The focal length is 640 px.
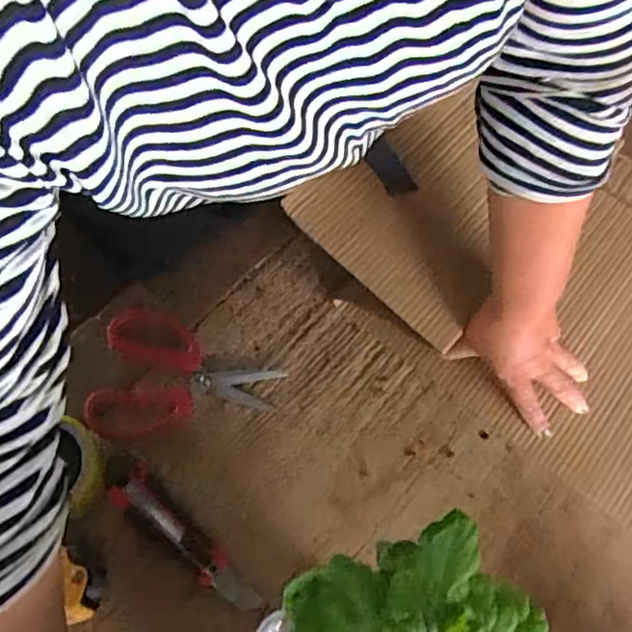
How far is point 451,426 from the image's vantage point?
24.93 inches

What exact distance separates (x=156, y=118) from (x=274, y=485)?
0.402 metres

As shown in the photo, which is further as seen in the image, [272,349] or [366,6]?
[272,349]

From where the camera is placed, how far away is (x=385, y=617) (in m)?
0.299

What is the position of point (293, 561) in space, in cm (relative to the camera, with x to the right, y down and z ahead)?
(-2.0, 21.7, 56.2)

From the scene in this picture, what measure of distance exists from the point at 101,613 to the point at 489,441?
0.384m

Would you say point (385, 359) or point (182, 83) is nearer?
point (182, 83)

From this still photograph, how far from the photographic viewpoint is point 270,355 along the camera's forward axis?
65.7 centimetres

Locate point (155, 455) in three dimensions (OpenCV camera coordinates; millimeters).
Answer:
(-149, 130, 592)

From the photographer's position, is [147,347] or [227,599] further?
[147,347]

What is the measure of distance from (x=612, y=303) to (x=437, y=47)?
49.9cm

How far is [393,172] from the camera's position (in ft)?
1.953

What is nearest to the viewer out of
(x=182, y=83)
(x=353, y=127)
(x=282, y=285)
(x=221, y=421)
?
(x=182, y=83)

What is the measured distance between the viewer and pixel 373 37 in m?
0.288

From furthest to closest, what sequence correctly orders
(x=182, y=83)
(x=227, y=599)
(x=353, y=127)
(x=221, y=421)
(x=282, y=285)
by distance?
1. (x=282, y=285)
2. (x=221, y=421)
3. (x=227, y=599)
4. (x=353, y=127)
5. (x=182, y=83)

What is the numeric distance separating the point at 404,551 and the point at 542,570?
0.879 feet

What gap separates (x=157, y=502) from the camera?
573 millimetres

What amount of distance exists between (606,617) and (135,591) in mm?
413

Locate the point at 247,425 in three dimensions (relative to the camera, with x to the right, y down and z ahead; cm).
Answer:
(-6.8, 10.7, 62.3)

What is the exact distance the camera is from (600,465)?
0.619m

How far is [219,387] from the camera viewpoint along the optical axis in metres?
0.636

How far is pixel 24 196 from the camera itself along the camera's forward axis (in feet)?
0.790

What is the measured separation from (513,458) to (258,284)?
317 mm
